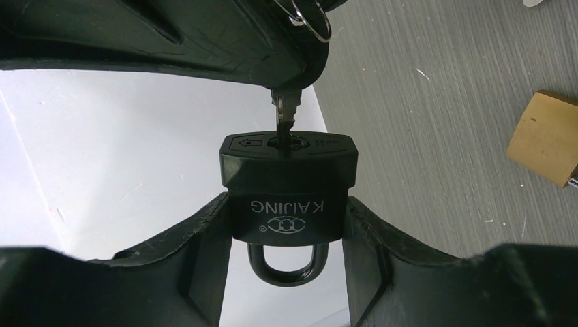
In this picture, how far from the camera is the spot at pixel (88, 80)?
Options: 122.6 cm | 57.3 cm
57.3 cm
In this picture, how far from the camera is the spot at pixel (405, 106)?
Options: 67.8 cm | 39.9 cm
39.9 cm
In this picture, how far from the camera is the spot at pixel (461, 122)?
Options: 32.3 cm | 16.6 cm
32.3 cm
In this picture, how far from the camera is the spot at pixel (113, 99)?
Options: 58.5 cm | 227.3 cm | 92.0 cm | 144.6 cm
58.5 cm
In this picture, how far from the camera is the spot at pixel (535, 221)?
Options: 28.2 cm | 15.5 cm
28.2 cm
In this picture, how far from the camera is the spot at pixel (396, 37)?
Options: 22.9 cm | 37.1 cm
37.1 cm
